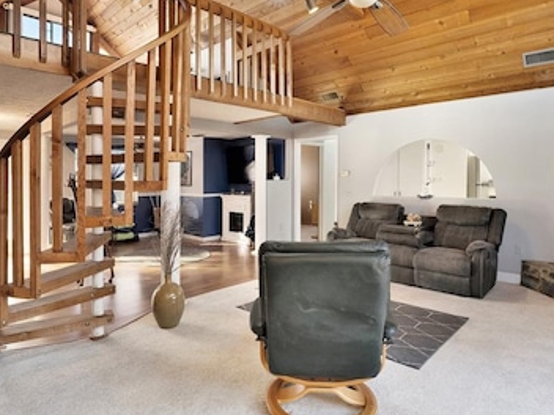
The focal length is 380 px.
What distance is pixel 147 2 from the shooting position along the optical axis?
5597mm

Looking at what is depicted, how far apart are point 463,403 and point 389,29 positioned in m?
2.90

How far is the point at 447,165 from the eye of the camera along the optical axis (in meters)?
6.41

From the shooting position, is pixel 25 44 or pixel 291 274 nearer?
pixel 291 274

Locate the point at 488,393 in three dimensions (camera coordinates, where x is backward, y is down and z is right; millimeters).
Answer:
(-2569, 1175, 1334)

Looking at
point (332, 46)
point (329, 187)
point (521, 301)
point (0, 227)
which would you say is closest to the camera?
point (0, 227)

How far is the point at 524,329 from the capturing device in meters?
3.64

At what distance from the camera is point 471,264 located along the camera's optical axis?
14.7 feet

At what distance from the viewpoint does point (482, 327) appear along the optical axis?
3.66 metres

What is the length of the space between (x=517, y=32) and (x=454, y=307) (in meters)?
3.08

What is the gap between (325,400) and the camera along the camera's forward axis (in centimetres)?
246

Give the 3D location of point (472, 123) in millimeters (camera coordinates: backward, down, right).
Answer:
(-5324, -1179, 2671)

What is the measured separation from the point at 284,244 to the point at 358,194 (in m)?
4.83

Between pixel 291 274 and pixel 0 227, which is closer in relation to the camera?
pixel 291 274

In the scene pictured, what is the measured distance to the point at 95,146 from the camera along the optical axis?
127 inches

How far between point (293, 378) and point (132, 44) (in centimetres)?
674

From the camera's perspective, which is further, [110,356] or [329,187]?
[329,187]

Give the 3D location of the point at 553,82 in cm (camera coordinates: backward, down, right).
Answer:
(-471, -153, 332)

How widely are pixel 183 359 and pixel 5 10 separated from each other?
670 centimetres

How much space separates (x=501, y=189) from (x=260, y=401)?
4411 millimetres

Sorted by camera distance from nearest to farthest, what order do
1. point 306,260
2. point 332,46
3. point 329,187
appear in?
point 306,260 < point 332,46 < point 329,187

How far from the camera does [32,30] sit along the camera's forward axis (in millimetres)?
7117

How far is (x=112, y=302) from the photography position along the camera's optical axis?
13.7ft
